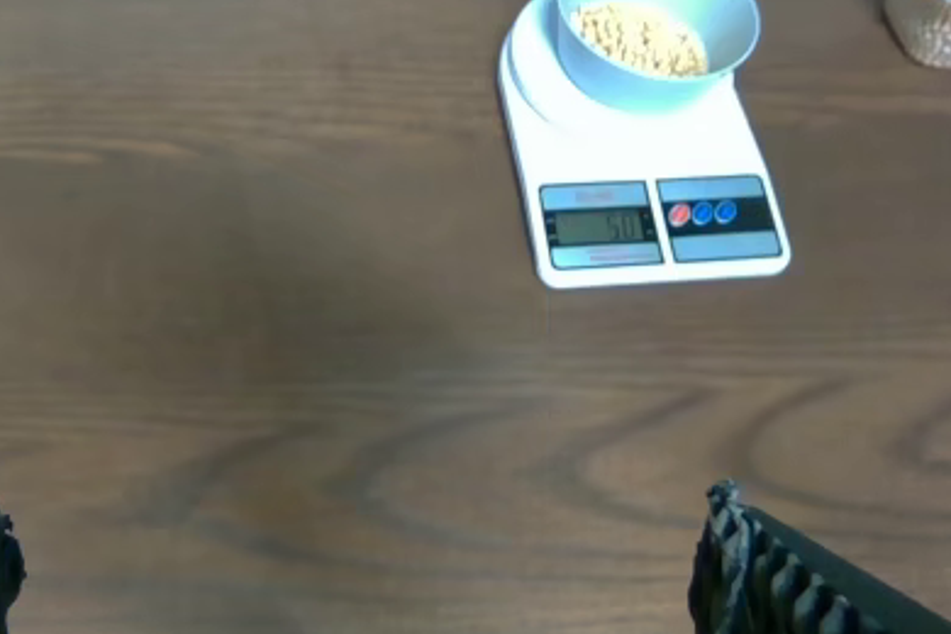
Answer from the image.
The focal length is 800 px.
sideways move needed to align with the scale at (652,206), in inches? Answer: 6.9 in to the right
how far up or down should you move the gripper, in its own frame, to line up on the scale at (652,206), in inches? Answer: 4.2 in down
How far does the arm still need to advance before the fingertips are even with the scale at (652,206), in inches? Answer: 14.7 in
